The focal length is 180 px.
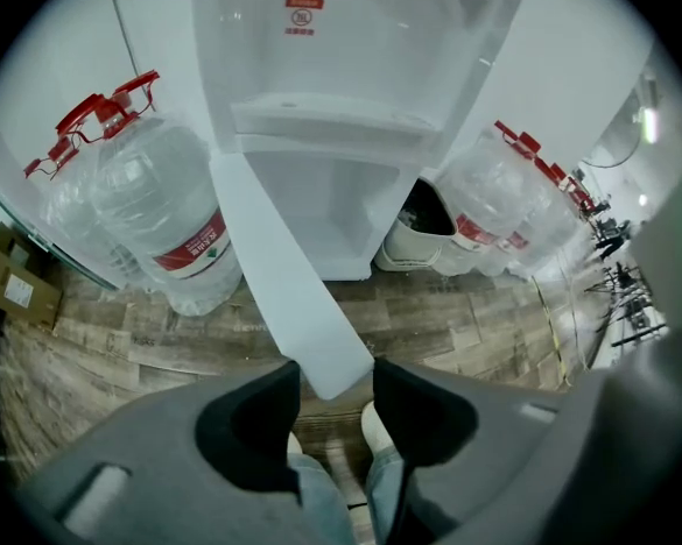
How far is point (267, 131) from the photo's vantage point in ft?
0.494

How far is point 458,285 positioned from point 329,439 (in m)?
0.674

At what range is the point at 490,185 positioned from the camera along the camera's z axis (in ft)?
1.049

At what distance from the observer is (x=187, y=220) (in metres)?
0.255

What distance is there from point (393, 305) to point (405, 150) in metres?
0.446

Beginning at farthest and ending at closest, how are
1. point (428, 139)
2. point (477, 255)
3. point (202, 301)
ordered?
1. point (477, 255)
2. point (202, 301)
3. point (428, 139)

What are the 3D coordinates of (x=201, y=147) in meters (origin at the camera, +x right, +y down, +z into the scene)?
(-0.252, -0.230, 0.229)

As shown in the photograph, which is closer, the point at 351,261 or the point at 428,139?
the point at 428,139

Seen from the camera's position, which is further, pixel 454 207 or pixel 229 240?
pixel 454 207

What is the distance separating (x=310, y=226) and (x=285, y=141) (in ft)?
1.209

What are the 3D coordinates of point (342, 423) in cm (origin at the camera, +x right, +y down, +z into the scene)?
(0.4, 38.7, 36.7)

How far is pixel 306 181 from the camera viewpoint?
1.435ft

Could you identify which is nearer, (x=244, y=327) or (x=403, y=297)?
(x=244, y=327)

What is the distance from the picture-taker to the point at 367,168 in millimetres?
348

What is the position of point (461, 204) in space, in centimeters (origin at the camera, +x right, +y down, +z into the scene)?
(33.6, -19.3, 42.3)

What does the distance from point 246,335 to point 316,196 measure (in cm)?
44.4

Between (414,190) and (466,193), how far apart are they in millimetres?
189

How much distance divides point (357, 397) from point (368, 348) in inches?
5.41

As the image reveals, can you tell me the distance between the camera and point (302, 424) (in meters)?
0.355

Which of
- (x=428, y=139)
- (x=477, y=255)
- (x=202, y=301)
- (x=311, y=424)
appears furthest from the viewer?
(x=477, y=255)

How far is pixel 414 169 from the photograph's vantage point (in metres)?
0.258

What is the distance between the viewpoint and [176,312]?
422mm

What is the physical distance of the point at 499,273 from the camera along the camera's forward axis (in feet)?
2.136
